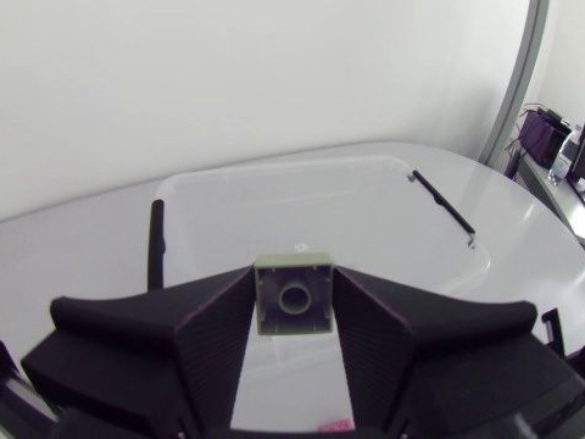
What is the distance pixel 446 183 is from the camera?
63.5 centimetres

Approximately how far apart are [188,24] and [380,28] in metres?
0.442

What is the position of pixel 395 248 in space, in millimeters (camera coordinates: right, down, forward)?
(144, 42, 368)

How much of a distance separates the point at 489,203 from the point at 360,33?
537mm

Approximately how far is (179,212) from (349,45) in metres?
0.523

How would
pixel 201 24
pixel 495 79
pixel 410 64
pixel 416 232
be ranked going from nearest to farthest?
pixel 416 232, pixel 201 24, pixel 410 64, pixel 495 79

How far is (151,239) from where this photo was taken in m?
0.190

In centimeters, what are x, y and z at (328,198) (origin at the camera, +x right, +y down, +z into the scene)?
(4.2, -2.5, 32.2)

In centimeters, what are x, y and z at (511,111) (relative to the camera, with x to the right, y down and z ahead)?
(70.2, -32.8, 62.7)

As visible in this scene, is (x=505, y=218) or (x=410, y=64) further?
(x=410, y=64)

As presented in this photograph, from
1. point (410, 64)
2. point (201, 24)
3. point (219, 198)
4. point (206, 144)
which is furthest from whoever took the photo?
point (410, 64)

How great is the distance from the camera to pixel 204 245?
1.012ft

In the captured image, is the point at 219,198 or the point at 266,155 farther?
the point at 266,155

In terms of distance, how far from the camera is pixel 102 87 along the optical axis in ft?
1.176

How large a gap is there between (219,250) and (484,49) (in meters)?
1.142

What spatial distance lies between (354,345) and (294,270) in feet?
0.118

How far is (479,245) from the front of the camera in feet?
0.742

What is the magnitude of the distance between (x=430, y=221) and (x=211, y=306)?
0.989 feet

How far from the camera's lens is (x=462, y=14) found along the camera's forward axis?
569 millimetres

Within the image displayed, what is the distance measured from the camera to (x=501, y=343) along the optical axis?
3.8 cm

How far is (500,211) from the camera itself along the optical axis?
574 millimetres

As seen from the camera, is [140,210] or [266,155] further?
[266,155]

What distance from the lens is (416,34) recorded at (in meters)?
0.571
